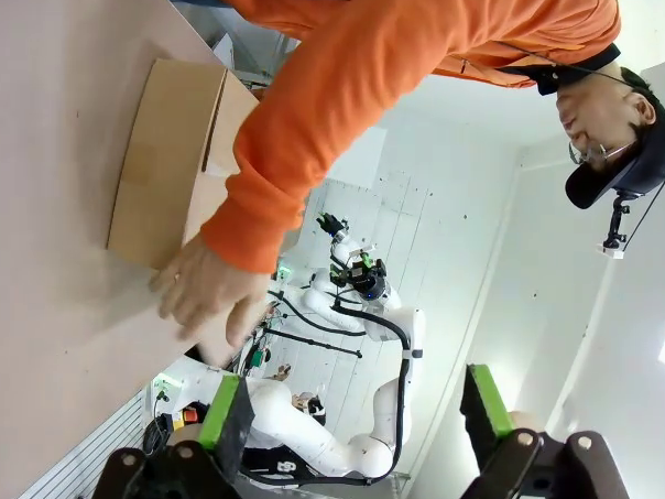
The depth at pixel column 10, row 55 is 8.1 inches.
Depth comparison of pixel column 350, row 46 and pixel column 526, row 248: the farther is pixel column 526, row 248.
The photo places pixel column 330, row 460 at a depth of 41.5 inches.
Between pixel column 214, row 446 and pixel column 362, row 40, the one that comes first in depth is pixel column 214, row 446.
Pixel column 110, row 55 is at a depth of 13.1 inches.
